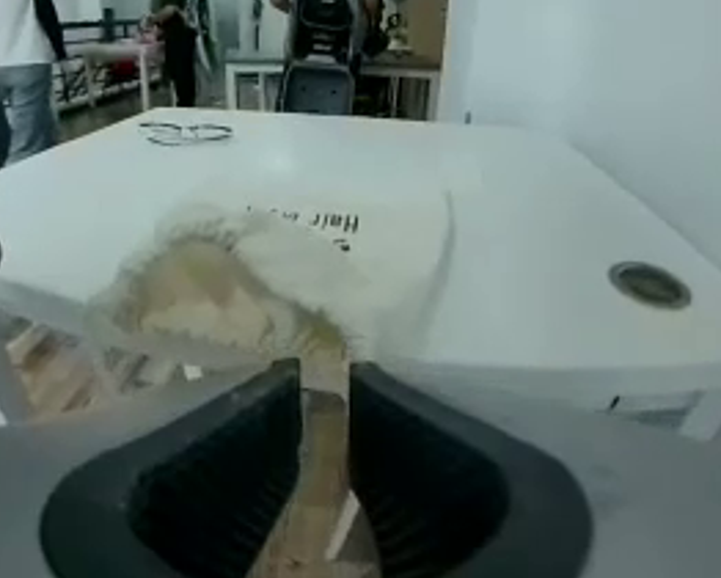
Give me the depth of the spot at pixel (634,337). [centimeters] 28.1 cm.
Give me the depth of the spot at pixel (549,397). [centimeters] 26.7 cm.
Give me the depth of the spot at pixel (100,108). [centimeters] 416.0 cm.
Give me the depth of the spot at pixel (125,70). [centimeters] 467.0 cm.
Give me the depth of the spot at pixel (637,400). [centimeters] 26.9 cm.
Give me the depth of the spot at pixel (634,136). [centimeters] 55.7 cm.
